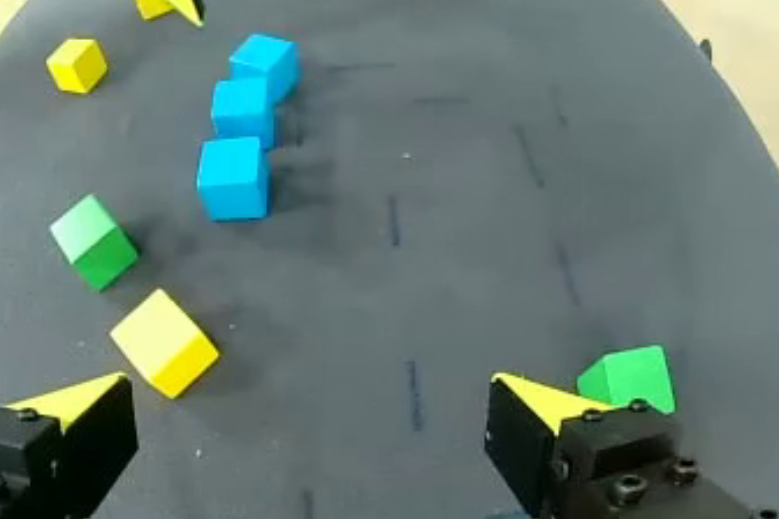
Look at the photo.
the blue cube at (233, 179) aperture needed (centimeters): 3
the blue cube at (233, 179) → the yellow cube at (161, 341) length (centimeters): 8
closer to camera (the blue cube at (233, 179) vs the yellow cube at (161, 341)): yellow cube
